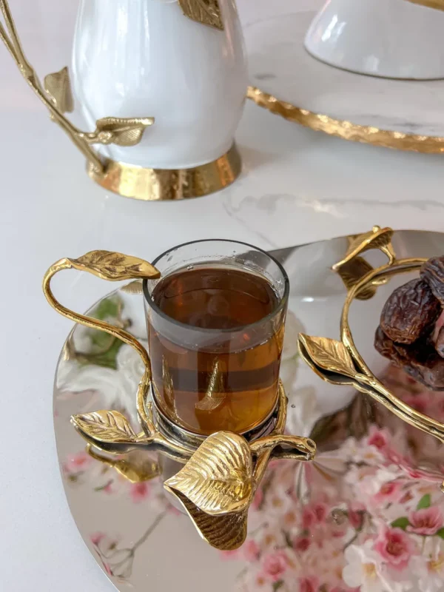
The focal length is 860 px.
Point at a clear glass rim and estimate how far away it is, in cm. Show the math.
Pixel: (220, 330)
Opposite edges: (143, 291), (288, 288)
Apparent size = sqrt((288 - 143)^2 + (291 - 288)^2) = 145 px
Physical size ≈ 6.0 cm
Distance = focal length * physical size / apparent size = 860 * 6.0 / 145 = 35.6 cm
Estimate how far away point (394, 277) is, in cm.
49.2
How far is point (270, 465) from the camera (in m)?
0.38
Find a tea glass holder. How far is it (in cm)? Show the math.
Pixel: (192, 453)
Opposite edges: (136, 258), (236, 547)
Apparent size = sqrt((236 - 136)^2 + (547 - 258)^2) = 306 px
Physical size ≈ 13.1 cm
Distance = focal length * physical size / apparent size = 860 * 13.1 / 306 = 36.8 cm
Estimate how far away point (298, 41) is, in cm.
73.2
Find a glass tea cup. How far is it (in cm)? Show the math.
Pixel: (216, 334)
Opposite edges: (214, 431), (217, 240)
Apparent size = sqrt((217 - 214)^2 + (431 - 240)^2) = 191 px
Physical size ≈ 8.3 cm
Distance = focal length * physical size / apparent size = 860 * 8.3 / 191 = 37.4 cm
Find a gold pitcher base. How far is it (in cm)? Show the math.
Pixel: (169, 178)
Opposite edges: (93, 180), (240, 172)
Apparent size = sqrt((240 - 93)^2 + (180 - 172)^2) = 147 px
Physical size ≈ 10.0 cm
Distance = focal length * physical size / apparent size = 860 * 10.0 / 147 = 58.5 cm
